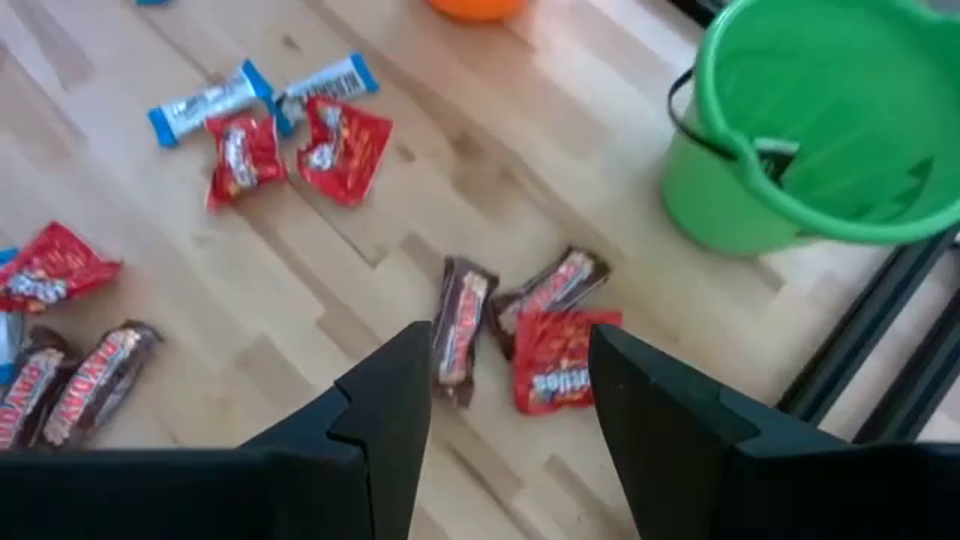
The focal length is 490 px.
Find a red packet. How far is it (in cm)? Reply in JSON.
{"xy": [552, 365], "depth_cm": 34.0}
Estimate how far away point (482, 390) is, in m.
0.347
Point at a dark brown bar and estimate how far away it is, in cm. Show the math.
Position in the image: (459, 327)
Endpoints: (449, 397), (472, 263)
Size in the image = sqrt((472 - 449)^2 + (397 - 263)^2) = 136 px
True size: about 9.5 cm
Depth = focal length * true size / size in the image = 490 * 9.5 / 136 = 34.2 cm
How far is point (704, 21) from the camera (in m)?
0.432
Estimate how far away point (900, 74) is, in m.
0.299
